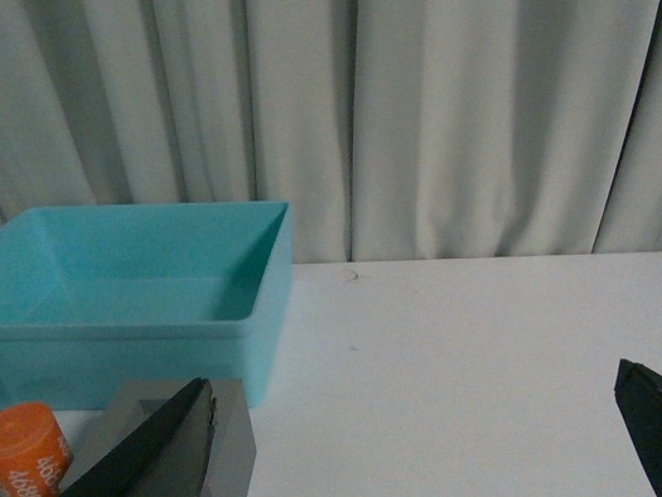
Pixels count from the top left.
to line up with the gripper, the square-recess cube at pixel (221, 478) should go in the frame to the right.
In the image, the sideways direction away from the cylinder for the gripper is right.
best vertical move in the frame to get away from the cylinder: up
